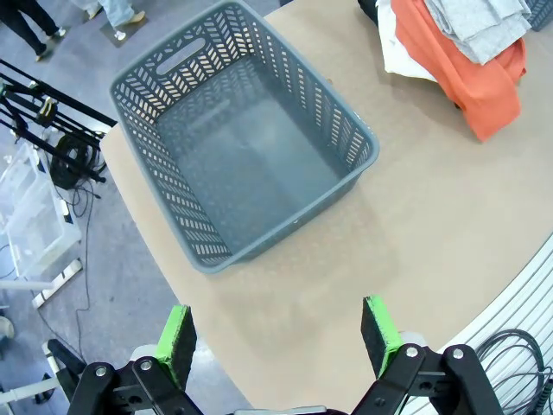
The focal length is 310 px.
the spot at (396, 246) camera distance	39 cm.
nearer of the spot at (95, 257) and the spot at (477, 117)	The spot at (477, 117).
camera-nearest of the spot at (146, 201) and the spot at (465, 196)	The spot at (465, 196).
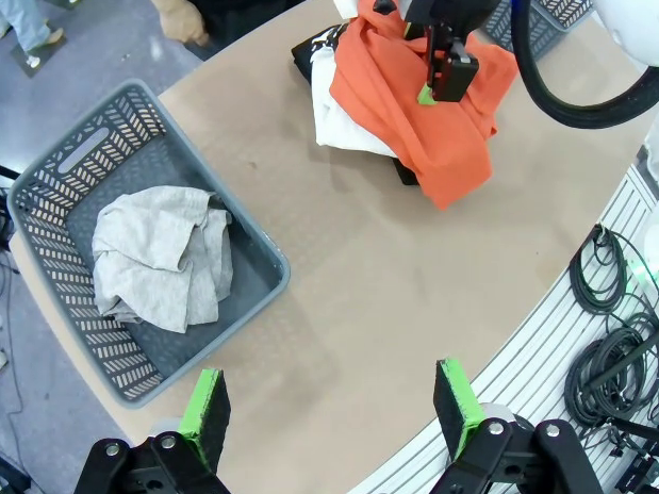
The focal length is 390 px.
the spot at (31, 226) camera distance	36 cm.
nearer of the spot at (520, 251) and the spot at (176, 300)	The spot at (176, 300).
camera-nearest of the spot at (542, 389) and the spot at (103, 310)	The spot at (103, 310).
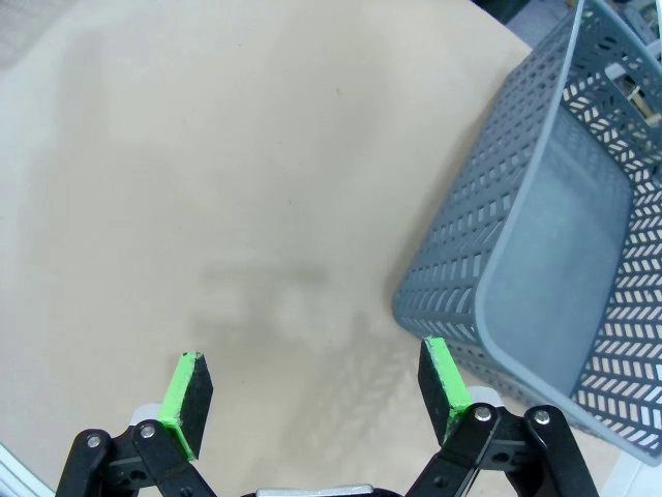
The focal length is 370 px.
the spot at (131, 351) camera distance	22 cm.
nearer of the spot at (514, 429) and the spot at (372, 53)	The spot at (514, 429).
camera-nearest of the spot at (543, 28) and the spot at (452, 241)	The spot at (452, 241).
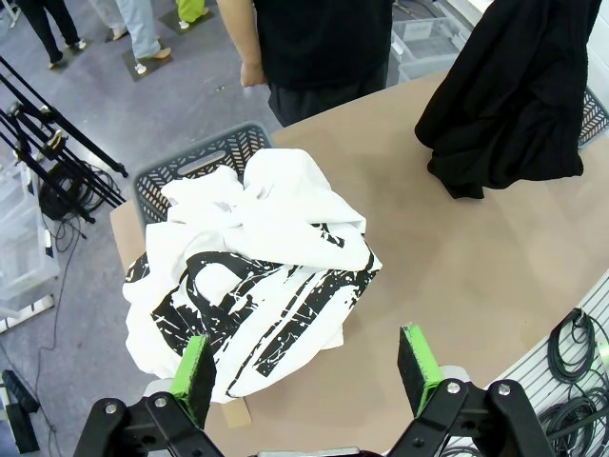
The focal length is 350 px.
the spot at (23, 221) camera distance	143 cm.
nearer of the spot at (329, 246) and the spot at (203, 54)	The spot at (329, 246).
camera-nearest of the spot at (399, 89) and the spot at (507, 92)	The spot at (507, 92).
